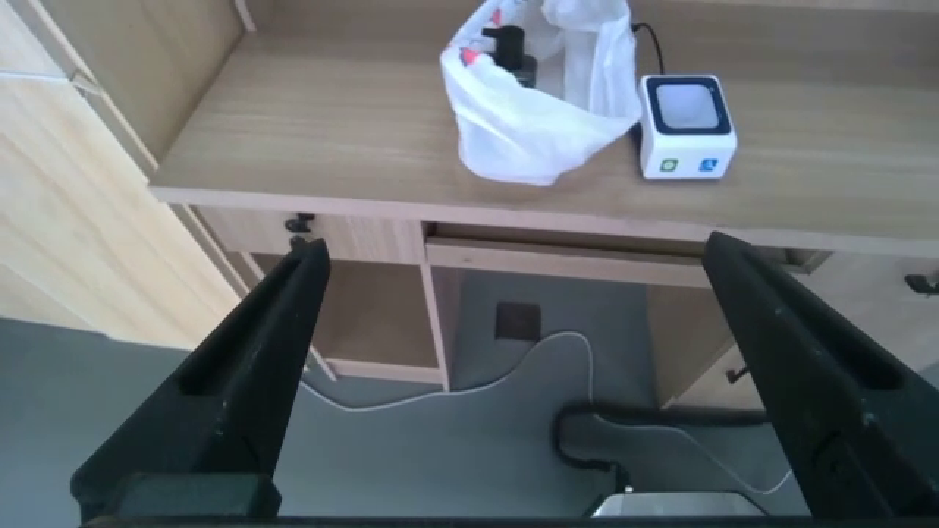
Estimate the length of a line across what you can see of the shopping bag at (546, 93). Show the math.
Physical size ≈ 20.5 cm
Edges: (446, 93), (637, 93)
Size in the image = 637 - 446 = 191 px
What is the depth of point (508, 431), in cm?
102.9
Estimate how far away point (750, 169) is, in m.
0.544
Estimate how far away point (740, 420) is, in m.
1.059
